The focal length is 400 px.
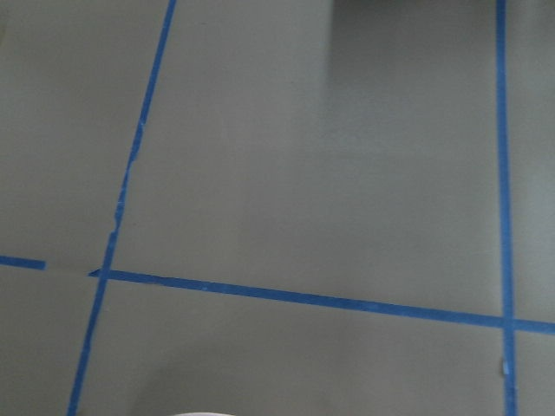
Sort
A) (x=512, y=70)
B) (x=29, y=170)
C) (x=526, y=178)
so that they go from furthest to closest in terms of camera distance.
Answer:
(x=29, y=170) → (x=512, y=70) → (x=526, y=178)

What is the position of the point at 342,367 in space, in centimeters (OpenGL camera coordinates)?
(5.9, -14.8, -37.1)

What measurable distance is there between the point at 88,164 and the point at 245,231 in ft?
0.687

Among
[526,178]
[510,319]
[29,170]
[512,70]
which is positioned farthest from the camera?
[29,170]

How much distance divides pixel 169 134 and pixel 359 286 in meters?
0.272

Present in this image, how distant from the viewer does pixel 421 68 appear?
447 mm

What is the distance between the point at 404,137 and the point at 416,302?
6.73 inches

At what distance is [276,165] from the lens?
0.437 m

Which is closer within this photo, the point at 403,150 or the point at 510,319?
the point at 510,319

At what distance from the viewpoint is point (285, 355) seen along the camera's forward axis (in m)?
0.380

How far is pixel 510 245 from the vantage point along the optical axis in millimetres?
382

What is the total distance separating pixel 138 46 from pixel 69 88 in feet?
0.333

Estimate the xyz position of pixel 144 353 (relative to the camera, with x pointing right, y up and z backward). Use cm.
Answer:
(-13.3, -14.6, -39.8)

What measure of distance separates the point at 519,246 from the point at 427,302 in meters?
0.103

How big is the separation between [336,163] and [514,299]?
213 mm

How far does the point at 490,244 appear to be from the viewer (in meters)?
0.384

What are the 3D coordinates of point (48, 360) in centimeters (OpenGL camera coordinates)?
(-23.5, -15.8, -40.9)

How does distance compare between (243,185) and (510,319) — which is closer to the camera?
(510,319)

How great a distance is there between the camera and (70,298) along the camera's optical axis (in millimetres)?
425

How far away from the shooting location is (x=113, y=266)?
42.9 cm

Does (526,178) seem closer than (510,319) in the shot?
No

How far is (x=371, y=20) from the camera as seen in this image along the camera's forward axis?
0.474 m

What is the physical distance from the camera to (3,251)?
0.452 metres
